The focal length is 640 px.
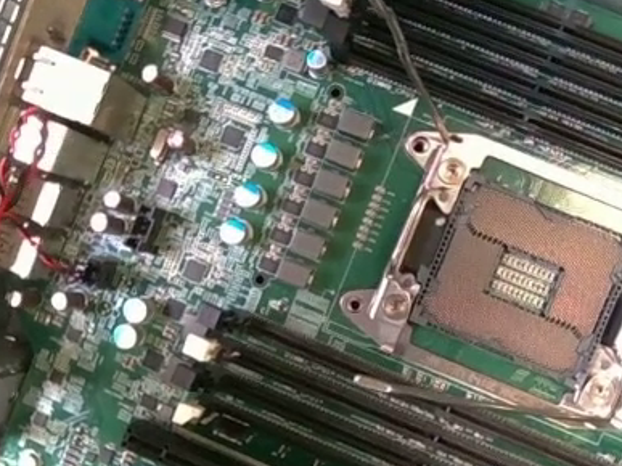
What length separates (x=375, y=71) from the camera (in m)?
0.21

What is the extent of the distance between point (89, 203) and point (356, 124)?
0.10 m

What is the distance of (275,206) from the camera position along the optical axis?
8.40 inches

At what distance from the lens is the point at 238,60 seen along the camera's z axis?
8.60 inches

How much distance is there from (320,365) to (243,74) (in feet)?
0.33

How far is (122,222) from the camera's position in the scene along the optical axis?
8.54 inches

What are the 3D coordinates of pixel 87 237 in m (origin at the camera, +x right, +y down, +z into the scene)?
(-0.076, 0.002, 0.221)

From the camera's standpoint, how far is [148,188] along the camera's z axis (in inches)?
8.64

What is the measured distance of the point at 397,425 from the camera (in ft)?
0.65

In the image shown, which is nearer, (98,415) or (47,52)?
(47,52)

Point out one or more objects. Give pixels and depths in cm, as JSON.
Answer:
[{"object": "square silver processor socket", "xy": [519, 282], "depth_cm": 20.1}, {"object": "glossy green motherboard", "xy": [319, 230], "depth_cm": 21.0}]

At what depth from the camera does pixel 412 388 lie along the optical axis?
200mm

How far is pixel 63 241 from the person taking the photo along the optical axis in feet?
0.73

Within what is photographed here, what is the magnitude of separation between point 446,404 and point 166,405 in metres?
0.09

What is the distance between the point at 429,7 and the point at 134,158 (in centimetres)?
11.0

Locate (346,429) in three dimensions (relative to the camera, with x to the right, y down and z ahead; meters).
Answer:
(0.011, 0.064, 0.201)
